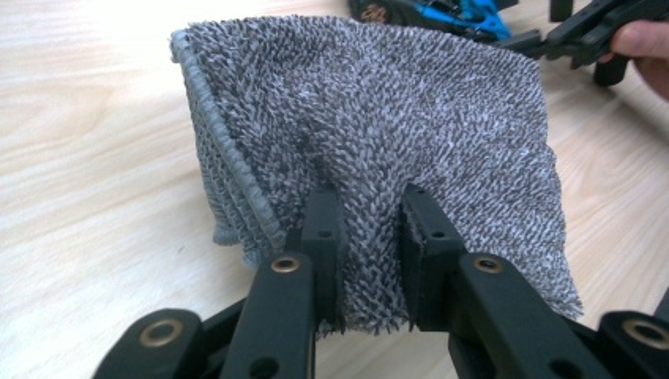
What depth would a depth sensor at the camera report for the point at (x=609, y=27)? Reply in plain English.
The point at (x=609, y=27) appears at a camera distance of 238 mm.

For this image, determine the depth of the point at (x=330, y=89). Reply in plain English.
The point at (x=330, y=89) appears at a camera distance of 101 mm.

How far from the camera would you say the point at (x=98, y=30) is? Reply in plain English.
The distance between the lens and the point at (x=98, y=30) is 186 mm.

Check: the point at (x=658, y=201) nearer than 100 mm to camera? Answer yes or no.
no

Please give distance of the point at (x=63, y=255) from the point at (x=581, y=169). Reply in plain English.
Measured point to point, the point at (x=63, y=255) and the point at (x=581, y=169) are 308 mm apart.

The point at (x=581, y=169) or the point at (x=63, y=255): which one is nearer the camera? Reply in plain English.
Measured from the camera, the closer of the point at (x=581, y=169) and the point at (x=63, y=255) is the point at (x=63, y=255).

